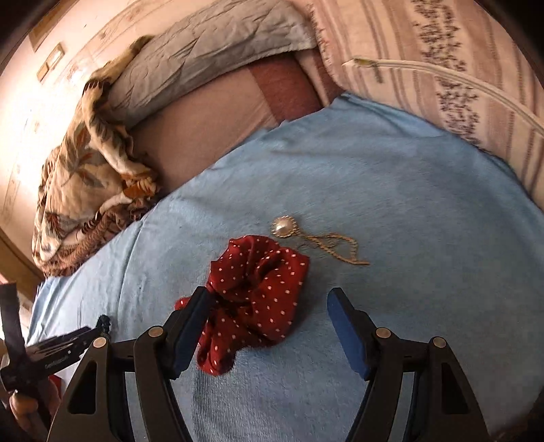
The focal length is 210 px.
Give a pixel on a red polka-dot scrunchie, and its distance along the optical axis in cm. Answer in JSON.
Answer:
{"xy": [253, 295], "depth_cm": 11.4}

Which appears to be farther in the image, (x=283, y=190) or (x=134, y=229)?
(x=134, y=229)

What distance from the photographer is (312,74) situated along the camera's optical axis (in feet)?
1.025

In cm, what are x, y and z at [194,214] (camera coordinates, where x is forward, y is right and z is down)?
(25.9, -9.5, -2.6)

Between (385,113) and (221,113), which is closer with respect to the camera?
(385,113)

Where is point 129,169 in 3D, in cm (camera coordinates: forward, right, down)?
(30.4, -25.3, -11.8)

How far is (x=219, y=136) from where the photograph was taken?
0.348 m

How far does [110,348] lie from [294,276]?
0.321ft

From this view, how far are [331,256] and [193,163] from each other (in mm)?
330

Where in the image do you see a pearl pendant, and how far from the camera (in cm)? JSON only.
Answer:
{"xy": [284, 226], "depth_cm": 16.9}

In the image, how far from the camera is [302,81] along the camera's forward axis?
31.8cm

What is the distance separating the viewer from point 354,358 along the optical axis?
0.231 feet

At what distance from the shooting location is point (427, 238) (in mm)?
114

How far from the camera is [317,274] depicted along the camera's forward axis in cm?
13.8

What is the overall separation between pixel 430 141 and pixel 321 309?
0.209 metres

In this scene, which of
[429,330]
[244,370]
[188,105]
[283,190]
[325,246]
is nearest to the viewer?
[429,330]

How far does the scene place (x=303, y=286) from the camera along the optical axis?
13.7 cm

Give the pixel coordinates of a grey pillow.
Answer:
(203, 57)

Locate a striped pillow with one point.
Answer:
[458,74]

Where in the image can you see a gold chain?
(335, 246)

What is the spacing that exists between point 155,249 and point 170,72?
287 millimetres

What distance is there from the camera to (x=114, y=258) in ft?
0.996
